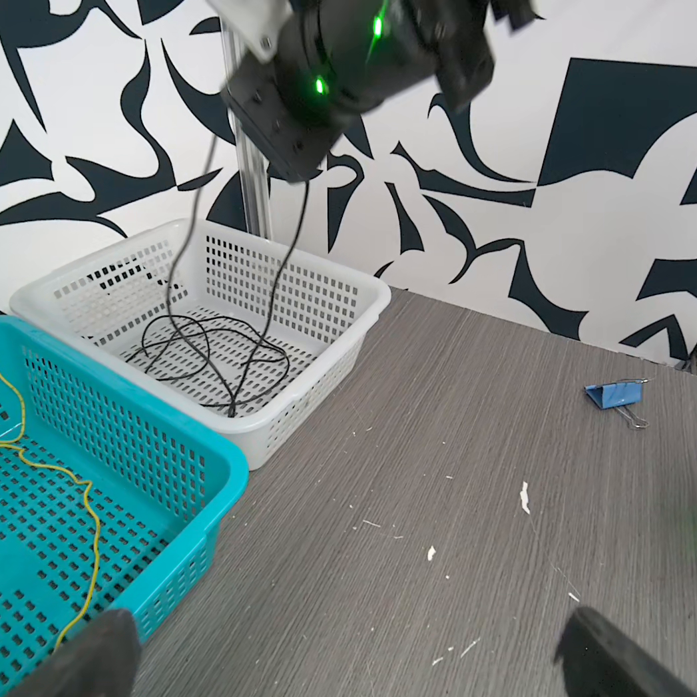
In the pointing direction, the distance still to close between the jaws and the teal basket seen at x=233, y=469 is 8 inches.
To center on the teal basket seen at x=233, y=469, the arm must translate left.
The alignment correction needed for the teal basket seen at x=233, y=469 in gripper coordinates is 3 inches to the left and 4 inches down.
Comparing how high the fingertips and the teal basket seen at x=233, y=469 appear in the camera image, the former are lower.
